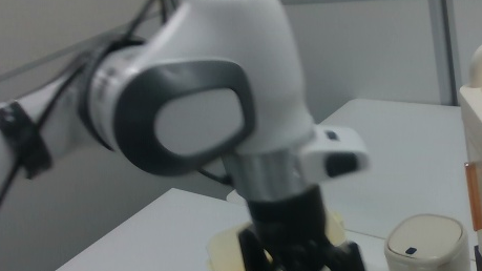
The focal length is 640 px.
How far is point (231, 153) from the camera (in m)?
0.560
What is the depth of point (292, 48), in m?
0.532
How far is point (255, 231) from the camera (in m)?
0.616
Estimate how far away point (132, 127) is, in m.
0.473
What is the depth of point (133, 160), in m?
0.489
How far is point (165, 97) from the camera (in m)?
0.469
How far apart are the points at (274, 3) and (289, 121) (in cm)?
9.6
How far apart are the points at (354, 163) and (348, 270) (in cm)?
10.2
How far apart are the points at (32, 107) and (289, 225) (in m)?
0.242
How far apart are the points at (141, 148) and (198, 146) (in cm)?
4.3
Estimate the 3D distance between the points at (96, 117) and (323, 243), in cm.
23.6
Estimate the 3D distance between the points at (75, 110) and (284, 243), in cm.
21.8
